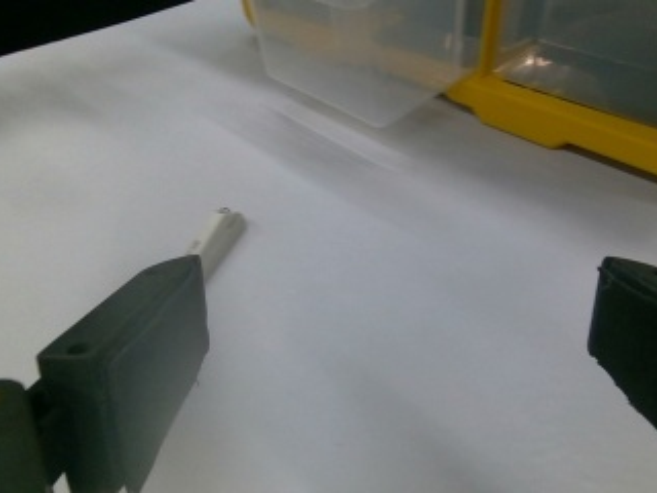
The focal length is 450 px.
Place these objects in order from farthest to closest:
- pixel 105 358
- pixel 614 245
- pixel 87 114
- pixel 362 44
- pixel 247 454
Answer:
pixel 87 114
pixel 362 44
pixel 614 245
pixel 247 454
pixel 105 358

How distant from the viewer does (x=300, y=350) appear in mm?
182

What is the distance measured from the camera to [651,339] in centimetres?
7.4

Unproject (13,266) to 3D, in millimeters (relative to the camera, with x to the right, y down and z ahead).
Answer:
(-159, 10, 236)

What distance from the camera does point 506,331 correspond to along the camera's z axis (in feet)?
0.576

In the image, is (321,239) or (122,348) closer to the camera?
(122,348)

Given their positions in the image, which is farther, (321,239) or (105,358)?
(321,239)

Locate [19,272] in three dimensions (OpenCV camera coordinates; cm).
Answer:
(-15.4, 1.3, 23.3)

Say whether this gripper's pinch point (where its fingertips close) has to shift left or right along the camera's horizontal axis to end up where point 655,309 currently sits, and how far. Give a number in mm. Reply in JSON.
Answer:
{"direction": "right", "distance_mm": 40}

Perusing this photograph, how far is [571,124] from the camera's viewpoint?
0.782ft

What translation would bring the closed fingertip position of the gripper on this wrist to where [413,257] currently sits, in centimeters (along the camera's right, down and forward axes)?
(2.5, -0.1, 9.9)

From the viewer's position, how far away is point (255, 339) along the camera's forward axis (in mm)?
188

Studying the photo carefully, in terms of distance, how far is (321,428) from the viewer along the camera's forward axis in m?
0.158

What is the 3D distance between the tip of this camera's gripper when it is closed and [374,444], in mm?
74

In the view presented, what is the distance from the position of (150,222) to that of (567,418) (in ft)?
0.713

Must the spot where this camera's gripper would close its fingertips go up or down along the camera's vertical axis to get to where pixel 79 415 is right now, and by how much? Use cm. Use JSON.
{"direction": "down", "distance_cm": 1.7}

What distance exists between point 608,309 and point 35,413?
3.88 inches

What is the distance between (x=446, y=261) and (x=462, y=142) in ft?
0.335

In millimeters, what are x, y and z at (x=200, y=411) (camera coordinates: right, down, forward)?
(-47, 62, 169)

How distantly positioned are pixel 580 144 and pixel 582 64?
43mm

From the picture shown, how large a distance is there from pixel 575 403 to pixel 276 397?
0.108m

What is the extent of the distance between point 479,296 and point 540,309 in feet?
0.083

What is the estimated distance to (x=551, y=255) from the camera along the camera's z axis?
201 mm

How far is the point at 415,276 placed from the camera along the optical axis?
0.202 metres

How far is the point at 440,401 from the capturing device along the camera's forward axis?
16.0 cm

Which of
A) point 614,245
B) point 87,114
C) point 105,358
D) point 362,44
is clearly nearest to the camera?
point 105,358

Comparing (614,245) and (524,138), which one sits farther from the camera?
(524,138)
